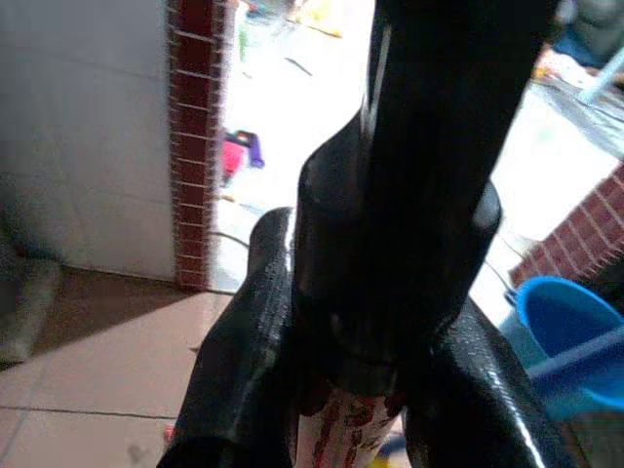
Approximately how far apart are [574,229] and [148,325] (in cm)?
101.9

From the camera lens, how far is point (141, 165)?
65.3 centimetres

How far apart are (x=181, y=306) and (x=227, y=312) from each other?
34.36 inches

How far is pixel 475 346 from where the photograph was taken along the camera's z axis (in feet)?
0.201

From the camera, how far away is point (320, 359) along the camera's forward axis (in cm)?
6.5

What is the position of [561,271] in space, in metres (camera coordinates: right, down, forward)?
(0.622, 0.102, 0.995)

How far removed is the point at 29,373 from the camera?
0.726m

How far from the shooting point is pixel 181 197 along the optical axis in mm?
695

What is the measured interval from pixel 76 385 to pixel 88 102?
1.669ft

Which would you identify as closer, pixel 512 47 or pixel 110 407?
pixel 512 47

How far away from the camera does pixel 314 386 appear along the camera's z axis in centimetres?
7.0

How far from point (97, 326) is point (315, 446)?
859 mm

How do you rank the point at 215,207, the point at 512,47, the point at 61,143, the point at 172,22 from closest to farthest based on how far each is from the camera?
the point at 512,47 < the point at 172,22 < the point at 61,143 < the point at 215,207

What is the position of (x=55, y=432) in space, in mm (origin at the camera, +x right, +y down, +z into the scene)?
(-441, 344, 679)

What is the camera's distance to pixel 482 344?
0.202ft

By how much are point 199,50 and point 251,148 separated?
2.655 feet

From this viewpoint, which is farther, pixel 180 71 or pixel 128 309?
pixel 128 309

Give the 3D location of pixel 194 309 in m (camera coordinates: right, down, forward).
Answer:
(-0.264, 0.174, 0.882)

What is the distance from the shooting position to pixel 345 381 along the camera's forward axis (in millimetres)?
66

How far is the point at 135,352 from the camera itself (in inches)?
31.23

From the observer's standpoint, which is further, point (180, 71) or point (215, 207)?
point (215, 207)

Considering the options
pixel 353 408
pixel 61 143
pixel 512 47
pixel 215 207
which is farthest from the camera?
pixel 215 207

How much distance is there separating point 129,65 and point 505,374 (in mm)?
595
